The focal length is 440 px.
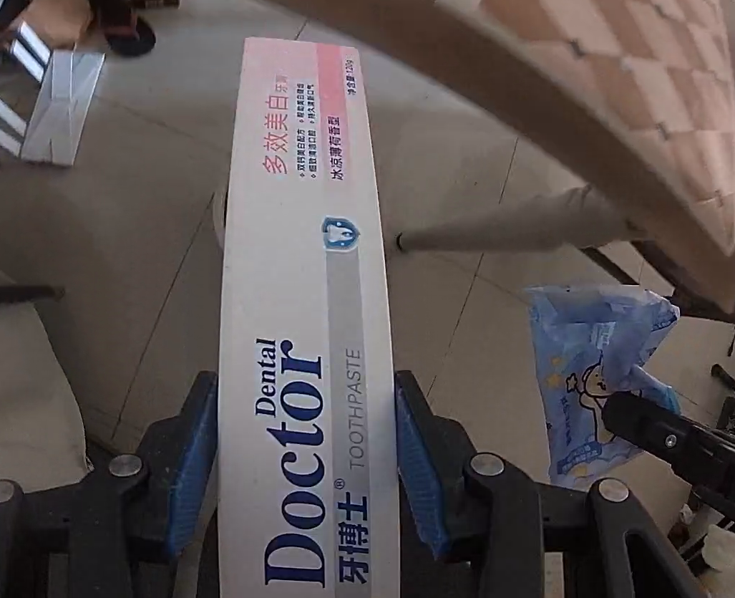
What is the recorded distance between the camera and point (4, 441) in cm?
44.1

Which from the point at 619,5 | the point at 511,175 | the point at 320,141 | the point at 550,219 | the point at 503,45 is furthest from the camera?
the point at 511,175

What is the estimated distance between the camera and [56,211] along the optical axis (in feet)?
2.352

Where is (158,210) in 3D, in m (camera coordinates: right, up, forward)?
(-0.412, 0.174, 0.786)

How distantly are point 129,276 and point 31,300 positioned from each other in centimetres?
23.3

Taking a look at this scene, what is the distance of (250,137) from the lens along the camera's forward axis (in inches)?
4.95

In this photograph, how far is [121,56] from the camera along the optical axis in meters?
0.734

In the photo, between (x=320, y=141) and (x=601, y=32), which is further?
(x=601, y=32)

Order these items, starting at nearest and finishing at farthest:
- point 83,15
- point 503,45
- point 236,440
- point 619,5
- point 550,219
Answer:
point 236,440 → point 503,45 → point 619,5 → point 550,219 → point 83,15

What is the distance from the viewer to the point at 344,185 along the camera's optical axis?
5.01 inches

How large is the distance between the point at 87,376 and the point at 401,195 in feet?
2.540

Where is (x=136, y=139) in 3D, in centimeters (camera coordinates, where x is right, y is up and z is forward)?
(-46.6, 32.5, 76.2)

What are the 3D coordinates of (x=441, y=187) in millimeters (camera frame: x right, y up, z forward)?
(172, 248, 968)

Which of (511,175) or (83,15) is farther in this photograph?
(511,175)

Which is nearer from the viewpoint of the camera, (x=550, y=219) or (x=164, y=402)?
(x=550, y=219)

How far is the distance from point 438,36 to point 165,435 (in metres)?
0.199

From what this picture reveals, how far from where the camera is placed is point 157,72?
0.764 metres

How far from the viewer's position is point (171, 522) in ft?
0.219

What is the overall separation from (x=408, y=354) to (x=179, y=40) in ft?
2.832

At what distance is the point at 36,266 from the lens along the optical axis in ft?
2.324

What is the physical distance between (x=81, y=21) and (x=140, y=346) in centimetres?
72.7

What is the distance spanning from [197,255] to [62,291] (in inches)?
11.41

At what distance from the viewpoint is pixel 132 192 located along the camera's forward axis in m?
0.767
